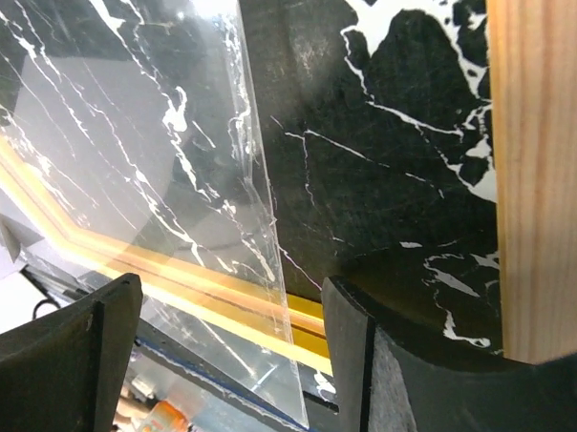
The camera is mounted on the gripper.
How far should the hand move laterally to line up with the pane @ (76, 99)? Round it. For the pane @ (76, 99): 7 cm left.
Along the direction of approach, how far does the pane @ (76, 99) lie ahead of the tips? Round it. 8 cm ahead.
